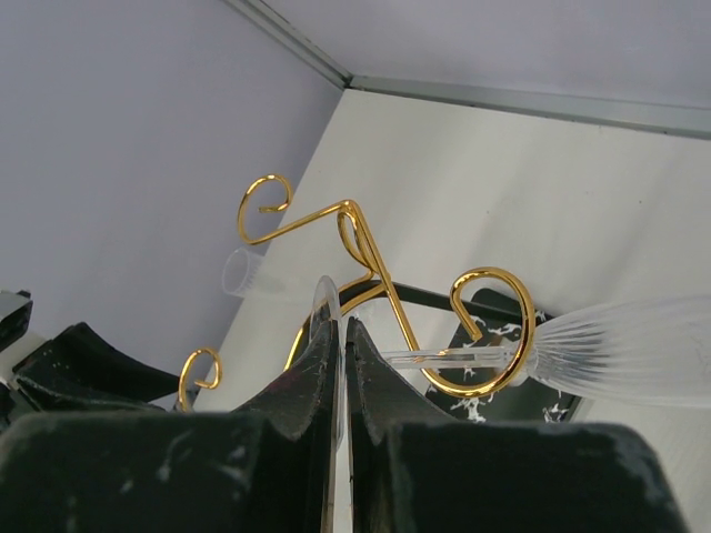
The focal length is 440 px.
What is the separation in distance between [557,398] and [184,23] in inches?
28.80

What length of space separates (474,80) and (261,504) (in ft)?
2.104

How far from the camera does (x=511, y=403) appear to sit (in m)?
0.420

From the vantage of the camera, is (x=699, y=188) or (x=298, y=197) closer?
(x=699, y=188)

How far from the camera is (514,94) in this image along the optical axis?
54.1cm

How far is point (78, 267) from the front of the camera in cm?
72.5

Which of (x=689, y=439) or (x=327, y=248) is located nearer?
(x=689, y=439)

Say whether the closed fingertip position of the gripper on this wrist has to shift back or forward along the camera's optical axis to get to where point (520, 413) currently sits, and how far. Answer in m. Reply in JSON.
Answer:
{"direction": "forward", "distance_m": 0.263}

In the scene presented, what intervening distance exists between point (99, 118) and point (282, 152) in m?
0.314

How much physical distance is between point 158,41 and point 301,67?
0.249 metres

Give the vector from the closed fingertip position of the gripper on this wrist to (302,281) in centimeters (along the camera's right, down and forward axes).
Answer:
(-8.5, -0.1, 58.9)

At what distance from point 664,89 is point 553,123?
0.108 m

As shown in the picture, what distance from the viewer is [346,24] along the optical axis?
0.628 metres

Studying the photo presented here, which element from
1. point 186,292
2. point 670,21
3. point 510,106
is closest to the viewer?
point 670,21

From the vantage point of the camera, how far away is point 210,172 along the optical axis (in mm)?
787

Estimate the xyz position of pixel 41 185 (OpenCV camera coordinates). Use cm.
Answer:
(-47.6, -12.8, 65.3)

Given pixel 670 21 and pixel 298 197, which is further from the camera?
pixel 298 197

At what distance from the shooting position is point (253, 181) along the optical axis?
2.754ft

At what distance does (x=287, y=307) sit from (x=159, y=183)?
12.05 inches

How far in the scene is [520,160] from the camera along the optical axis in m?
0.506

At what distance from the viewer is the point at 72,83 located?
0.627m

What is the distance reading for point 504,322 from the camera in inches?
17.63

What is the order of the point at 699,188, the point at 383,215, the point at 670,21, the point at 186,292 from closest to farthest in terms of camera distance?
the point at 670,21 < the point at 699,188 < the point at 383,215 < the point at 186,292

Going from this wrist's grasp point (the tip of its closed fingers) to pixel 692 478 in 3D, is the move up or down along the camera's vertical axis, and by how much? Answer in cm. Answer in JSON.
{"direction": "down", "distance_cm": 13.8}

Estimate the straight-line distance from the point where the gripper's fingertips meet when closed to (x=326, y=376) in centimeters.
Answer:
5.5

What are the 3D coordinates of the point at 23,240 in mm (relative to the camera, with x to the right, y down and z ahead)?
(-514, -46, 667)

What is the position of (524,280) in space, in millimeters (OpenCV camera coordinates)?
(181, 11, 463)
